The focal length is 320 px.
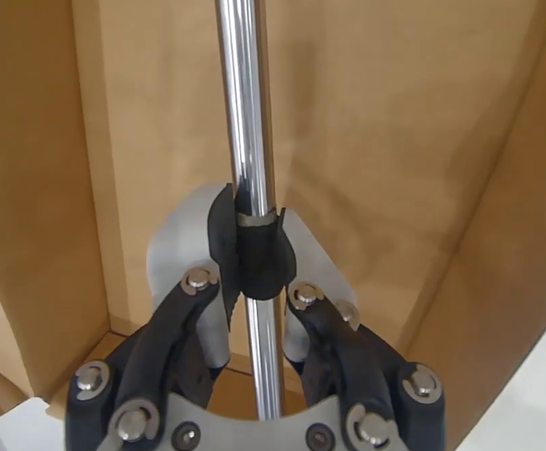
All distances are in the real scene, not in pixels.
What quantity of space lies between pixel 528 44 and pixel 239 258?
137mm

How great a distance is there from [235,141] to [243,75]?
0.068 feet

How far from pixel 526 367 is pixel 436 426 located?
0.556 feet

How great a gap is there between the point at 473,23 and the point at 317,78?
0.061 meters

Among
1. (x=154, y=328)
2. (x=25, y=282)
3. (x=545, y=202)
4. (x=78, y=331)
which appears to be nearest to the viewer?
(x=154, y=328)

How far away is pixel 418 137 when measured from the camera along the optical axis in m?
0.145

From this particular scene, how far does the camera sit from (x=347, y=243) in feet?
0.572

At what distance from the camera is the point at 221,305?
94 millimetres

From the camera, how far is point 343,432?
63 mm

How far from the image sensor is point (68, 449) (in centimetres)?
6.0

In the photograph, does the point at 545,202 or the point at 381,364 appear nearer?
the point at 381,364

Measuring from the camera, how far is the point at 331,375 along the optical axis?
3.09 inches

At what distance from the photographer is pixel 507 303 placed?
0.423ft

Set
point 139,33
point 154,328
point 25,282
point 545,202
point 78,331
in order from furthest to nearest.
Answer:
point 78,331, point 25,282, point 139,33, point 545,202, point 154,328

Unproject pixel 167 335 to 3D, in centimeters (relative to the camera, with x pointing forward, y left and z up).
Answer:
(7.8, 2.6, -2.7)

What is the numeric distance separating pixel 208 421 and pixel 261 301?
66 millimetres

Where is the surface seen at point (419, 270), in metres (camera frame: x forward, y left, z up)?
(0.176, -0.076, -0.023)

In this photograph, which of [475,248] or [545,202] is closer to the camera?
[545,202]

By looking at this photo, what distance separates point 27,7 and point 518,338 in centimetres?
24.2

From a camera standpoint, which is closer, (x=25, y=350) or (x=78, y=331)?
(x=25, y=350)

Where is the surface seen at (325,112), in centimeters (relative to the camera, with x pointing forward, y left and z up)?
(14.5, -2.4, 5.1)

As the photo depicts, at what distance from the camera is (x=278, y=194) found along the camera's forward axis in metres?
0.167

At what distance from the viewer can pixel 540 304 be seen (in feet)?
0.373
